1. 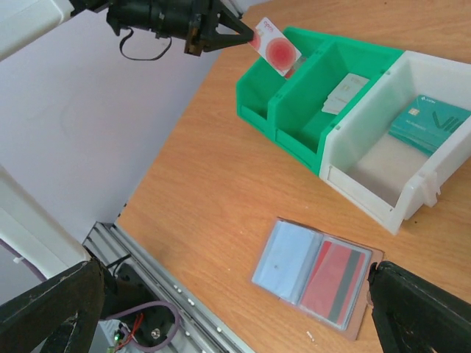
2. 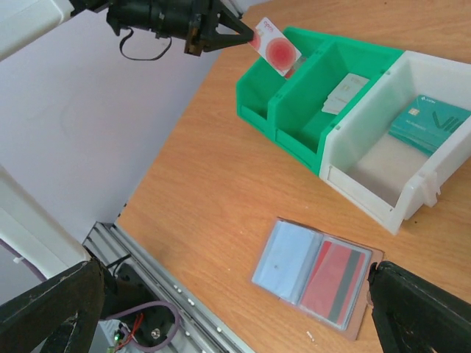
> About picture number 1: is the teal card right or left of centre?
right
